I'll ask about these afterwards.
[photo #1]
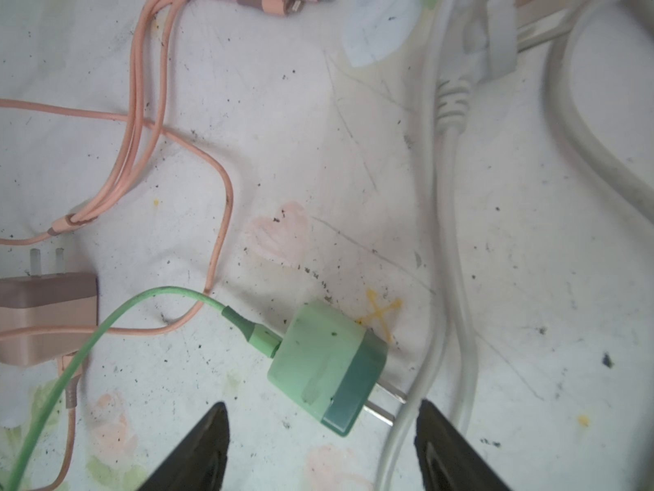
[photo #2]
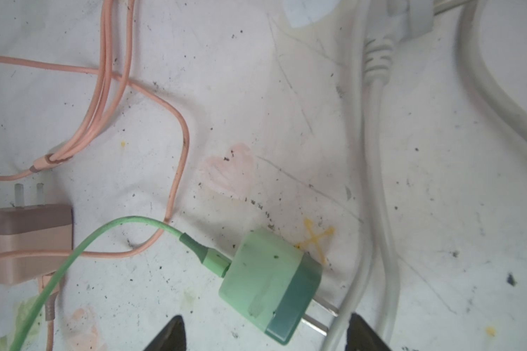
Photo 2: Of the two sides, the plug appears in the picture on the left.
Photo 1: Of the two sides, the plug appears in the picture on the left.
